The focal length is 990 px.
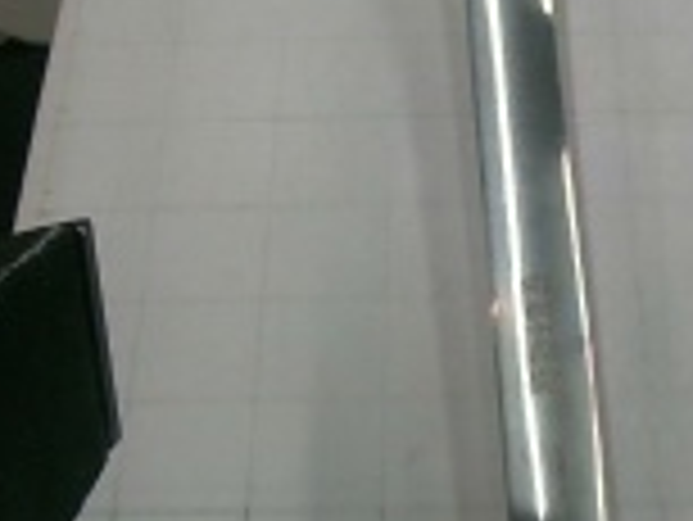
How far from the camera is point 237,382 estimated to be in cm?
18.7

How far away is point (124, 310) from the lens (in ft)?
0.641

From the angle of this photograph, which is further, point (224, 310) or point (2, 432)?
point (224, 310)

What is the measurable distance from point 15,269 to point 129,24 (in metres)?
0.151

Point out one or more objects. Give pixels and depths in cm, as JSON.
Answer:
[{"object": "handle", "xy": [523, 129], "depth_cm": 19.6}]

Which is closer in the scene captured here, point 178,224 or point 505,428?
point 505,428

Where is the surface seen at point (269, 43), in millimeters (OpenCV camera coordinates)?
(-16, -47, 216)

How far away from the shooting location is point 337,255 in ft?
0.636

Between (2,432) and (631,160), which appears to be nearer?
(2,432)

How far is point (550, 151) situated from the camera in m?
0.194

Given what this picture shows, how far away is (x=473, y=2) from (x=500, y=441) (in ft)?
0.309

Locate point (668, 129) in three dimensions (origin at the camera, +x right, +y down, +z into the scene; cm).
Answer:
(6.6, -2.7, 19.5)

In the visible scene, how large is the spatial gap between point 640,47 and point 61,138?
0.124 m

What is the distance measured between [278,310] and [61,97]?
0.070 meters

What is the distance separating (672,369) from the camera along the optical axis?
0.176 metres

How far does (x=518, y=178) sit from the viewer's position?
0.193m

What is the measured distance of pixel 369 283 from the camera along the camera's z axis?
0.626ft

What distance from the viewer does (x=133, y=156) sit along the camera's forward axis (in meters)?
0.209
